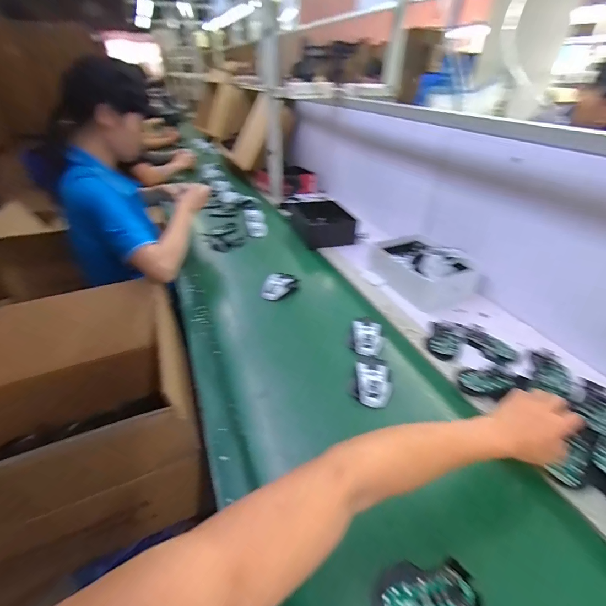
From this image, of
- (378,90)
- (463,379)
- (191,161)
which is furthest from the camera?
(191,161)

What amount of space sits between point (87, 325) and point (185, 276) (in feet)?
1.792

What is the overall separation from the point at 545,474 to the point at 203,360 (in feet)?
1.982

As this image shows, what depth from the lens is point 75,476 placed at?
18.89 inches

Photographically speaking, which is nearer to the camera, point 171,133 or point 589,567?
point 589,567

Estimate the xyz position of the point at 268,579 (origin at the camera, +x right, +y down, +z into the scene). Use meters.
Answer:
(-0.024, 0.195, 0.230)

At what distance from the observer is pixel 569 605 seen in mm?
408

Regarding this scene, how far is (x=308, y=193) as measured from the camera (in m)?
1.533

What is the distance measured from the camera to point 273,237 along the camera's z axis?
1.186 metres

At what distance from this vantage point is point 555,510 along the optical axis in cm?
45.4

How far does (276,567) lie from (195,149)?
2.428 metres

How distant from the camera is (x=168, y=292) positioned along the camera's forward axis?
2.857 feet

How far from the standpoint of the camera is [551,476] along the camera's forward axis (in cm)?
47.0

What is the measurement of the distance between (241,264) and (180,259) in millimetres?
216

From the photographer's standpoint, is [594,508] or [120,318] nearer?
[594,508]

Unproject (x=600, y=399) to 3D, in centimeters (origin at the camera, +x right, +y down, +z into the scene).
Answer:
(54.6, 17.7, 59.8)

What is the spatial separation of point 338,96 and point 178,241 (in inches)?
37.13

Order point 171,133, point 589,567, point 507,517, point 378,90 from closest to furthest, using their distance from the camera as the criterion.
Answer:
point 589,567, point 507,517, point 378,90, point 171,133

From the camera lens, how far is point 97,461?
48.9 cm

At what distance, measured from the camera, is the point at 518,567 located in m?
0.449

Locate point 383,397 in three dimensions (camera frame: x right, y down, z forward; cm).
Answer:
(14.4, 16.9, 58.4)

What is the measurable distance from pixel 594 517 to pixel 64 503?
75.1 centimetres

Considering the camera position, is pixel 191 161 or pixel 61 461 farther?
pixel 191 161
